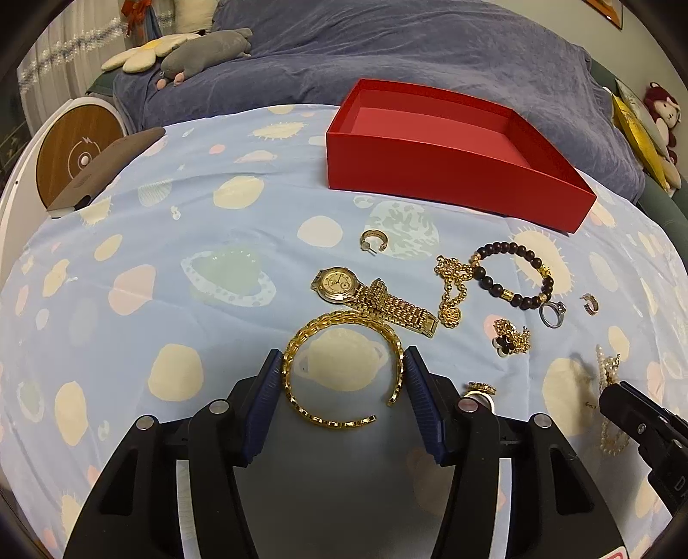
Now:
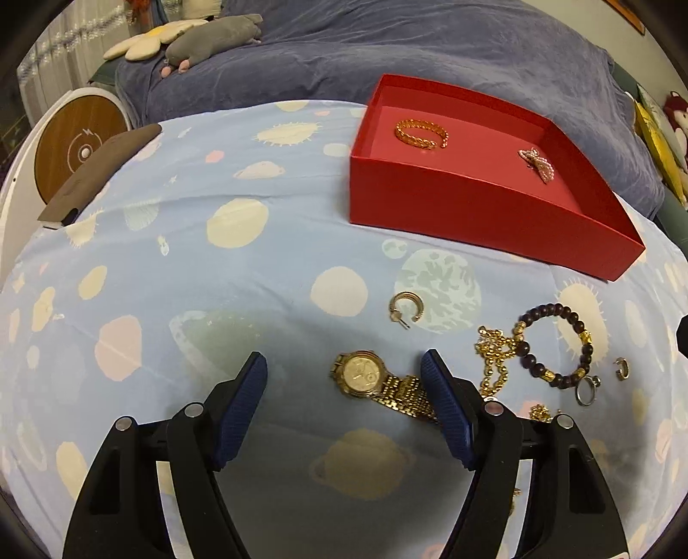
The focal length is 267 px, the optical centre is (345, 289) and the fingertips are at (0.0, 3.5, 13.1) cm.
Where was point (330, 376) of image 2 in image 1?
[312, 286]
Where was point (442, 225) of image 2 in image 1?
[408, 187]
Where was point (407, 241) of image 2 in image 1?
[375, 197]
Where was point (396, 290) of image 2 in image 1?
[365, 229]
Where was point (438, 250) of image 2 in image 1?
[401, 201]
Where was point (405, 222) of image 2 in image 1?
[376, 186]
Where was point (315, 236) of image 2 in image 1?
[301, 197]
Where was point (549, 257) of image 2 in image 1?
[505, 210]
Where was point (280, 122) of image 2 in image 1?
[271, 122]
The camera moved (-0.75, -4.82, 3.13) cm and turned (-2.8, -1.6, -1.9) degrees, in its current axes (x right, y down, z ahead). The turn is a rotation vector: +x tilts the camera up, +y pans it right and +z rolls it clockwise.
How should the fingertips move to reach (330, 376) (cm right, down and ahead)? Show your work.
Same point in image 1: (312, 286)
Lens distortion: small
Without the rotation = (312, 286) rotated by (2.8, 1.6, 1.9) degrees = (320, 272)
Disparity in y = 272 - 376 = -104 px
Pixels from centre = 272 - 289 = -17 px
Depth = (focal length · move down - pixels from centre · move ahead) / disparity = (267 · (-4.82) - (-17) · 3.13) / (-104) = (-1286.94 - (-53.21)) / (-104) = -1233.73 / (-104) = 11.9 cm
Right of the camera = (x - centre x) · depth / focal length = (330 - 345) · 11.9 / 267 = -0.7 cm
Down from the camera = (y - centre y) · depth / focal length = (376 - 289) · 11.9 / 267 = 3.9 cm
From the fingertips = (right, down, depth) - fingertips = (-0.7, 3.9, 11.9) - (0.0, 3.5, 13.1) = (-0.7, 0.4, -1.2) cm
Between the fingers? yes
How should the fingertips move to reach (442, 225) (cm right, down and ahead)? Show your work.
Same point in image 1: (408, 187)
Lens distortion: too large to triangulate
Depth by eye ≈ 15.1 cm
Right of the camera ≈ 5.9 cm
Down from the camera ≈ -3.8 cm
From the fingertips = (right, down, depth) - fingertips = (5.9, -3.8, 15.1) - (0.0, 3.5, 13.1) = (5.9, -7.3, 2.0) cm
Between the fingers? no
